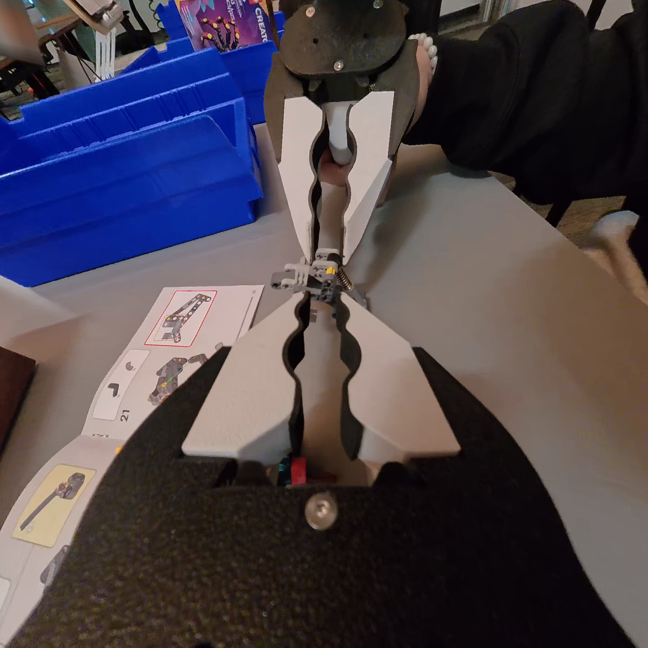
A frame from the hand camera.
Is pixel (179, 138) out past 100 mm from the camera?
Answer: Yes.
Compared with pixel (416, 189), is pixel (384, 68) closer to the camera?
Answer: Yes.
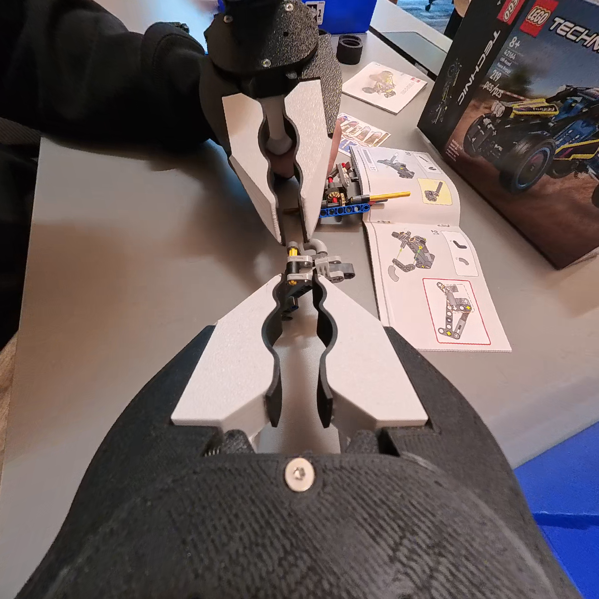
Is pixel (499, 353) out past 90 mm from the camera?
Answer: Yes.
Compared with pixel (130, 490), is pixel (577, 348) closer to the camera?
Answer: No.
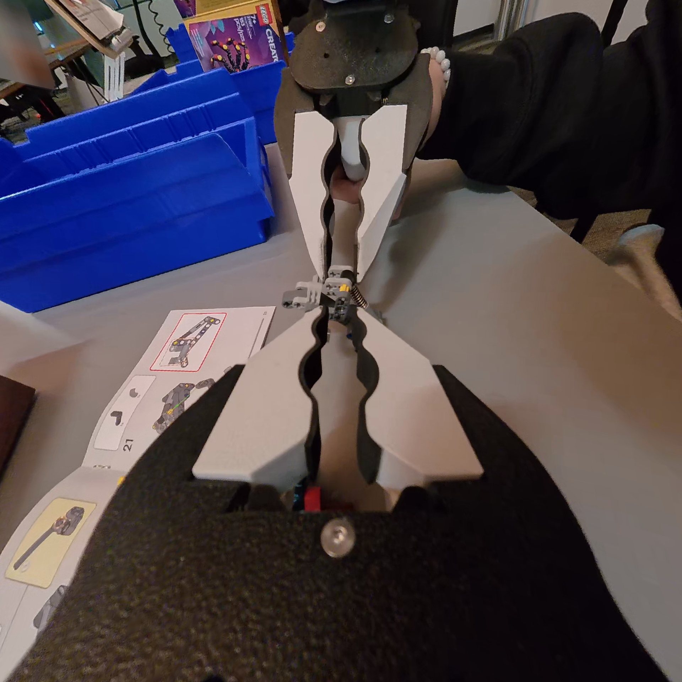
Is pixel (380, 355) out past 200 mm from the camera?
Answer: No.
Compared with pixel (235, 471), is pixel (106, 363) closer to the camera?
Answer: No.
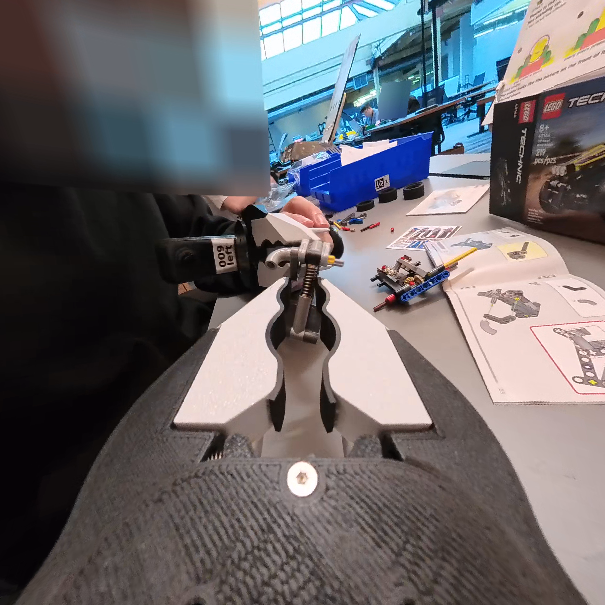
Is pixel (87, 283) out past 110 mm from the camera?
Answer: Yes.
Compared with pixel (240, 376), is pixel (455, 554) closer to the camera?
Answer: Yes.
